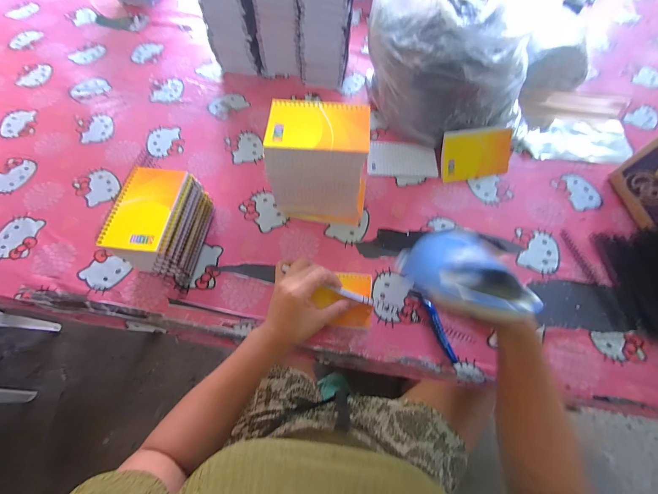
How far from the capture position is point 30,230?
1.610ft

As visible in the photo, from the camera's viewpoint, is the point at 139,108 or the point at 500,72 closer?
the point at 500,72

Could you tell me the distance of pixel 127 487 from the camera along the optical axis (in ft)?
0.763

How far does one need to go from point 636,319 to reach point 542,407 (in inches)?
10.31

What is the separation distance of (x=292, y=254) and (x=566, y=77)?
664 mm

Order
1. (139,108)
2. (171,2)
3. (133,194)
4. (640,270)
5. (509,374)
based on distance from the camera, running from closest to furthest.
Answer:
(509,374) < (133,194) < (640,270) < (139,108) < (171,2)

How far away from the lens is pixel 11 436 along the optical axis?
1.087 m

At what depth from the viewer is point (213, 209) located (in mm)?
506

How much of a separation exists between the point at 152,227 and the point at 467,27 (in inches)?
20.57

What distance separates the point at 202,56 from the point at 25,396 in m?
1.443

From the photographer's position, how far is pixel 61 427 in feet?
3.610

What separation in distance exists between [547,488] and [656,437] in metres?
1.357

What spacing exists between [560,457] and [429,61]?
1.751ft

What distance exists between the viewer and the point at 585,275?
0.458 m

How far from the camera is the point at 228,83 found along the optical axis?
664 mm

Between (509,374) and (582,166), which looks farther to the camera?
(582,166)

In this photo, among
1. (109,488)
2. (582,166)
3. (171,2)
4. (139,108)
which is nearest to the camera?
(109,488)

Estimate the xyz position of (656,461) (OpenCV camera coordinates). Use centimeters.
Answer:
(119.1, 77.9, 104.3)

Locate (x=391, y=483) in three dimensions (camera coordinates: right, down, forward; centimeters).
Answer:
(5.1, 19.1, 23.1)

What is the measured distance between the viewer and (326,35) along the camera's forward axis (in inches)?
22.16

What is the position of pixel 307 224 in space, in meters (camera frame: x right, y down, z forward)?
(-0.038, -0.039, 0.500)

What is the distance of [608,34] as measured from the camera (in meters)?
0.765

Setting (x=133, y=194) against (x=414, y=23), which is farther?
(x=414, y=23)
